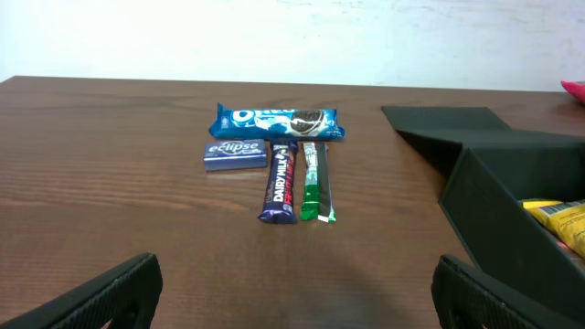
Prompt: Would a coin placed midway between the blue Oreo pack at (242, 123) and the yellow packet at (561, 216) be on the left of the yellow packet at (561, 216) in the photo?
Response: yes

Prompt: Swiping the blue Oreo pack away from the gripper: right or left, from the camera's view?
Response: left

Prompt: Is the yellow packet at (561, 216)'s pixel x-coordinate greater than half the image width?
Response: yes

